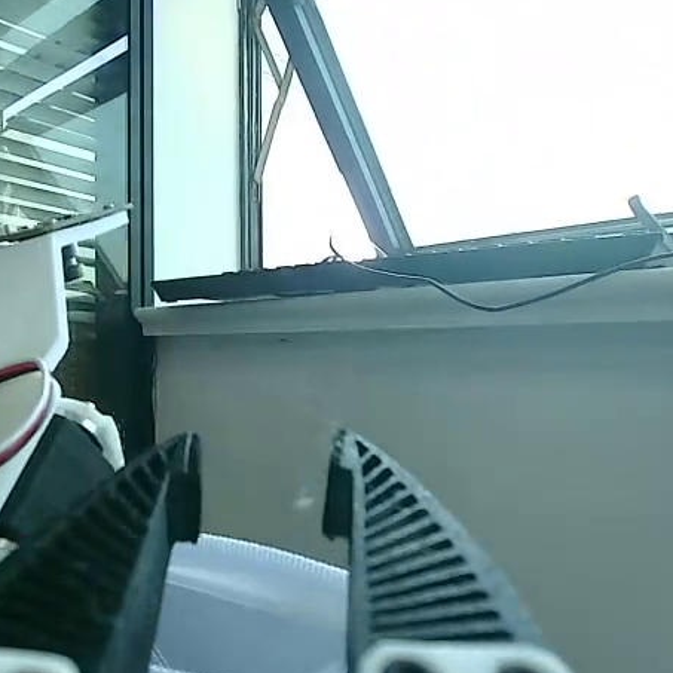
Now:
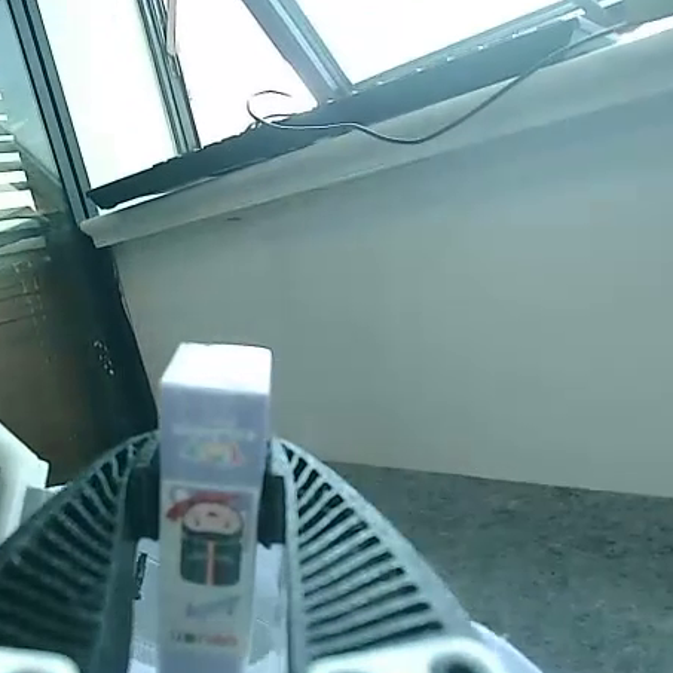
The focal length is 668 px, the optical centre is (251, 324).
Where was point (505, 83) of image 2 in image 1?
[586, 276]
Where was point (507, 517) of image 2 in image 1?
out of view
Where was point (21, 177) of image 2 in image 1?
[90, 254]
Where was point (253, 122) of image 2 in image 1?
[331, 256]
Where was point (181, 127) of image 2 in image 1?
[249, 246]
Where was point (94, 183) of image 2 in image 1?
[158, 276]
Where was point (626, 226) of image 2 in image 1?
out of view
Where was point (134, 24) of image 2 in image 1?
[230, 148]
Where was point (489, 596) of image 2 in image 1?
out of view
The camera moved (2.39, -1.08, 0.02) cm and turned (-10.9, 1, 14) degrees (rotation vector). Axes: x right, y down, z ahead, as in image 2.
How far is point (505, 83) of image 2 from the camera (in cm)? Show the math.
Match in image 1: (586, 276)
Lens distortion: small
Without the rotation = (586, 276) rotated by (10.9, -1, -14) degrees = (548, 65)
Disparity in x = 548 − 505 = 43 px
Pixels from centre = 548 − 251 = 297 px
Depth = (focal length × move right − pixels from centre × move ahead) / disparity = (668 × 2.39 − 297 × 0.02) / 43 = (1596.52 − 5.94) / 43 = 1590.58 / 43 = 37.0 cm
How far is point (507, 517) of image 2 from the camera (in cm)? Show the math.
Match in image 1: out of view, so can't triangulate
Depth ≈ 45.4 cm
